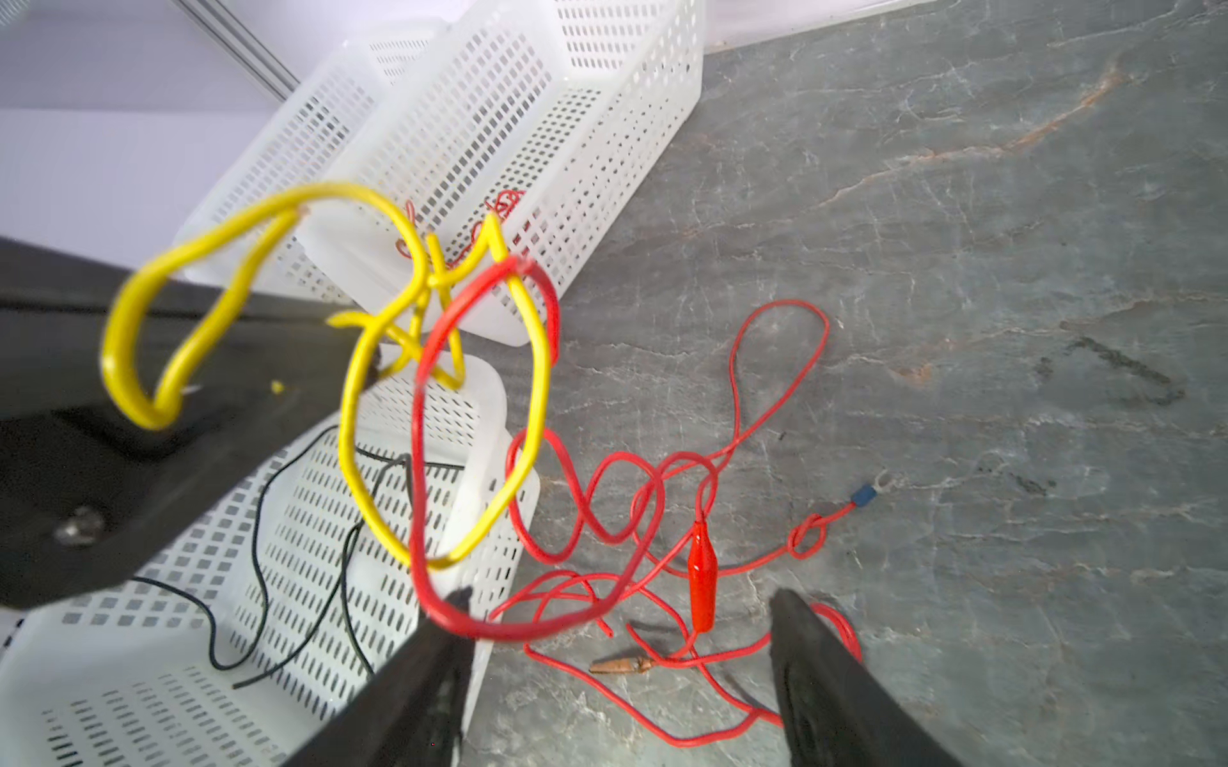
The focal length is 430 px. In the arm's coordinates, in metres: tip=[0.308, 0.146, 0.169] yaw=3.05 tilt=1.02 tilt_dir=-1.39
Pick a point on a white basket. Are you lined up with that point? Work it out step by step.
White basket: pixel (112, 691)
Spot straight below the gripper: (738, 616)
Offset right in the image ≈ -0.426 m
Offset up in the image ≈ -0.041 m
Image right, in the arm's axes = (cos(yaw), sin(yaw)) = (cos(3.05), sin(3.05)) = (-0.996, 0.091)
Image up, in the arm's axes = (-sin(yaw), cos(yaw)) = (-0.091, -0.996)
Move = offset right · image right + offset up · image up = -0.426 · (-0.996, 0.091) + (-0.041) · (-0.091, -0.996) = (0.428, 0.002) m
Target = tip + move = (0.308, 0.146) + (0.428, 0.002) = (0.736, 0.148) m
Length of the move = √(0.428² + 0.002²) = 0.428 m
Lined up (within 0.02 m)? 0.428 ≥ 0.02, so no
